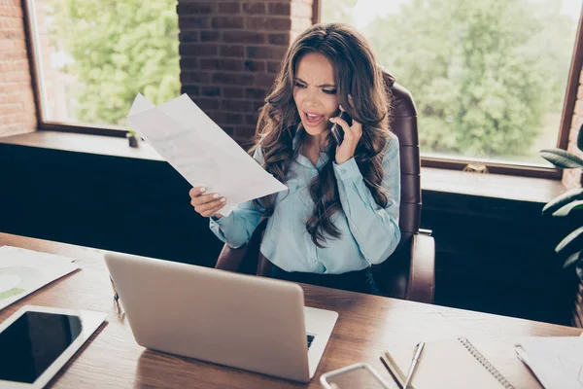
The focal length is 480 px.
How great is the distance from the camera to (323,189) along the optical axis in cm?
145

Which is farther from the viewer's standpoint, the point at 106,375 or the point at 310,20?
the point at 310,20

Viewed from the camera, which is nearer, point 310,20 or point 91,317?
point 91,317

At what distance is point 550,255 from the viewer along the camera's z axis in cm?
205

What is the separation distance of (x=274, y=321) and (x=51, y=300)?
63 centimetres

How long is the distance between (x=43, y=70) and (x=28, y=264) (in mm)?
2272

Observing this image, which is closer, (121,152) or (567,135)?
(567,135)

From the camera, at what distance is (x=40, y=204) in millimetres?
2920

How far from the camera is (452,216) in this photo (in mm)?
2123

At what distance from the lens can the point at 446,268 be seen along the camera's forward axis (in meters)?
2.21

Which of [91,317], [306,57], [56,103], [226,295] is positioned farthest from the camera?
[56,103]

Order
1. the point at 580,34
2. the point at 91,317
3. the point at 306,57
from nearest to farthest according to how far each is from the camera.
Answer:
the point at 91,317
the point at 306,57
the point at 580,34

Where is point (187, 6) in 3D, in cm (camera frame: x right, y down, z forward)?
(-53, -96, 246)

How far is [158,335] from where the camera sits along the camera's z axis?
0.90 m

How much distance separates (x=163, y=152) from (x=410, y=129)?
90cm

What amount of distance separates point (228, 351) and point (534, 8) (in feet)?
6.78

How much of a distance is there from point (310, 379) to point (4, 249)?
981 mm

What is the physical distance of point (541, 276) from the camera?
2.10 metres

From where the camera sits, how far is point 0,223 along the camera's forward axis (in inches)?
120

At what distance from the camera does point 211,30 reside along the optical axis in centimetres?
245

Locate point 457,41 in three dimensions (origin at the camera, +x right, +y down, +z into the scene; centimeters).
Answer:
(78, -72, 227)

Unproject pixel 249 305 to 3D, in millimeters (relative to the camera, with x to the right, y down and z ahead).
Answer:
(-67, 178, 772)

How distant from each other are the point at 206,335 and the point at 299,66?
836 mm
